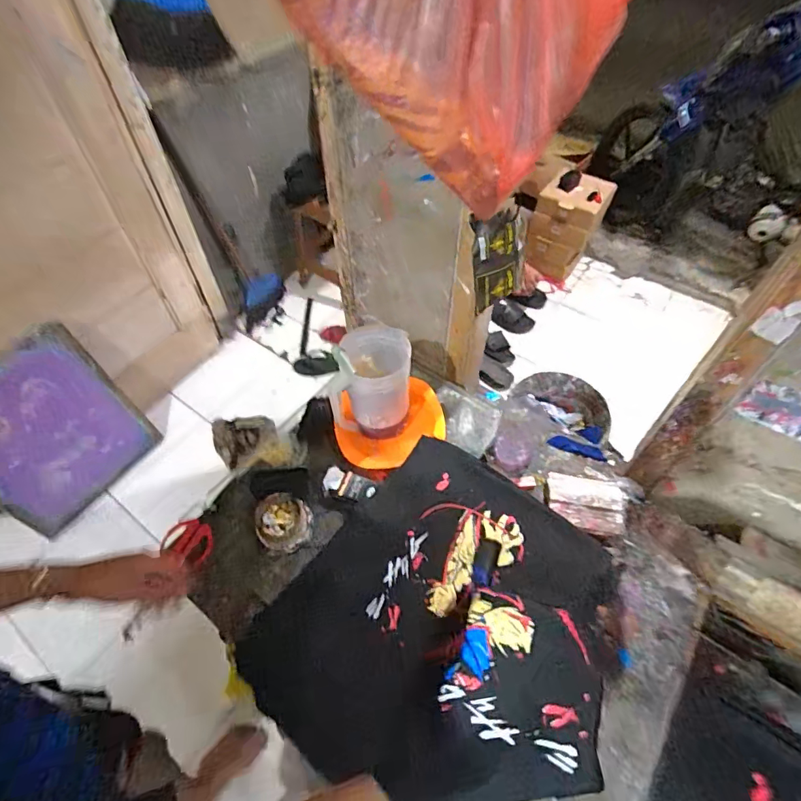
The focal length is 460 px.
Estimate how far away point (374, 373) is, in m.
0.838
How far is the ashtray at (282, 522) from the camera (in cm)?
83.8
